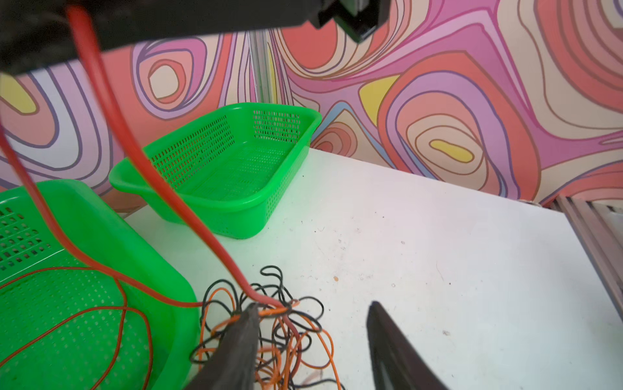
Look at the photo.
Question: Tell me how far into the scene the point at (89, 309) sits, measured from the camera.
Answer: 26.1 cm.

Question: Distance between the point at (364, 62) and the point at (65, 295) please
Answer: 62.4 cm.

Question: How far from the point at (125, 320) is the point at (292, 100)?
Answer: 57.1 cm.

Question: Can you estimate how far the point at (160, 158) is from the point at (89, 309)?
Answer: 23.3 cm.

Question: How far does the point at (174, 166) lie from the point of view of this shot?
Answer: 42.6 cm.

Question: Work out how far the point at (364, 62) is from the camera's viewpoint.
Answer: 49.4 cm.

